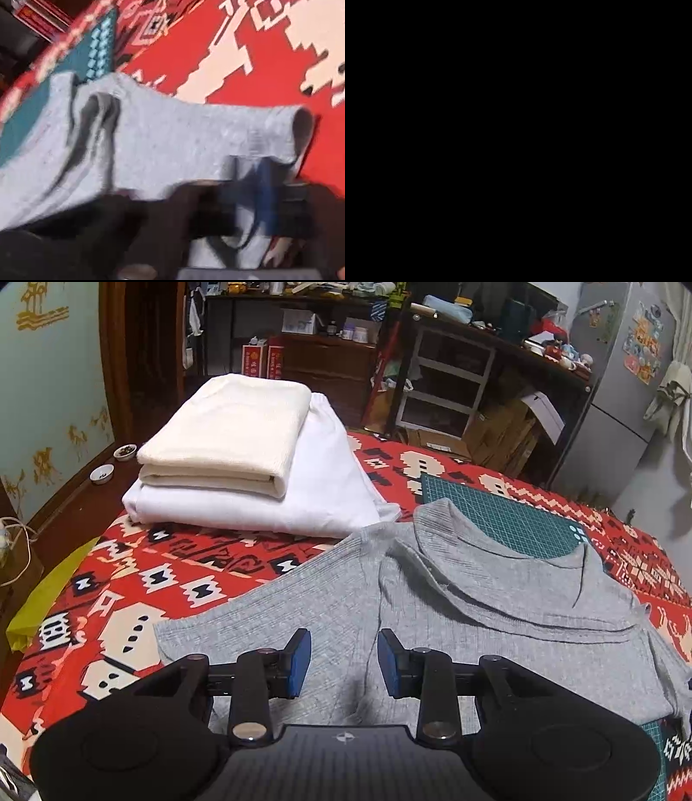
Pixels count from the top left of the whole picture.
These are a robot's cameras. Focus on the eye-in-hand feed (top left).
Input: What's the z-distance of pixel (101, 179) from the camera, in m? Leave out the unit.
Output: 0.266
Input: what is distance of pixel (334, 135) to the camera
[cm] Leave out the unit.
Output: 15.8
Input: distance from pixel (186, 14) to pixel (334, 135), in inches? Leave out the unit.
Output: 7.3
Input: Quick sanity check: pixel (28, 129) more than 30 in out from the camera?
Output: No
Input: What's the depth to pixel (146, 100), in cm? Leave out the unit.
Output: 26.9
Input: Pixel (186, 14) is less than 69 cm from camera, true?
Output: Yes
